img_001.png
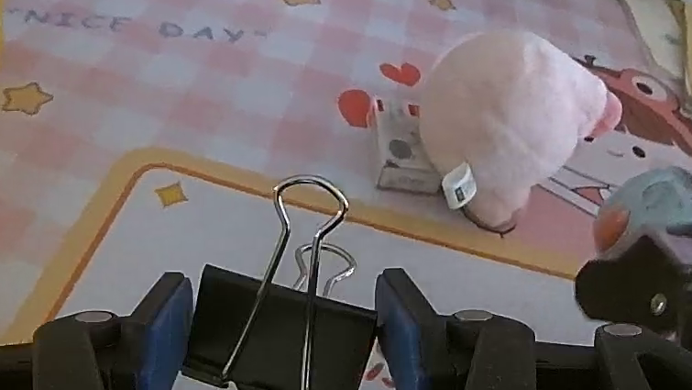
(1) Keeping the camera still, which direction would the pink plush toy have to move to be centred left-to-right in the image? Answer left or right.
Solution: left
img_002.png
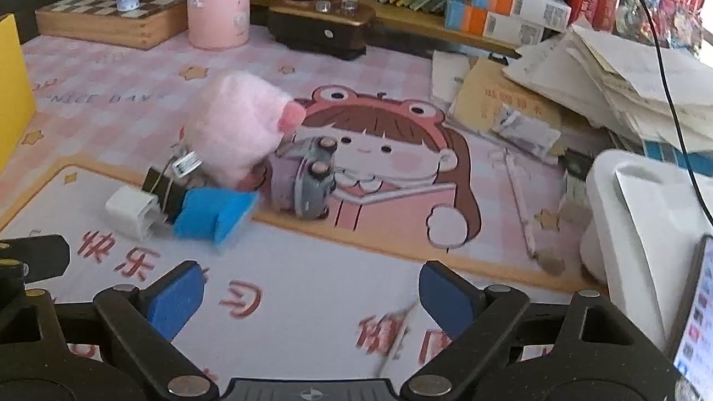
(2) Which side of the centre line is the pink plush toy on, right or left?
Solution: left
